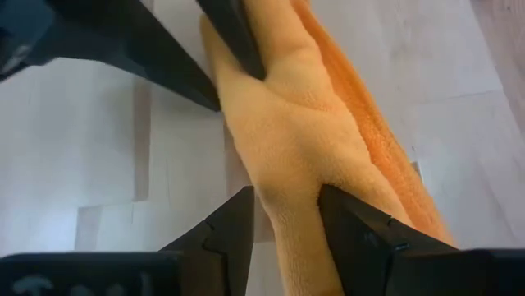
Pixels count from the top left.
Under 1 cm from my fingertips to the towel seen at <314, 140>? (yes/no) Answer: no
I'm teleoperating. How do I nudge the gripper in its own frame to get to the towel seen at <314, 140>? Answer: right by 1.1 cm / up by 2.1 cm / forward by 0.6 cm
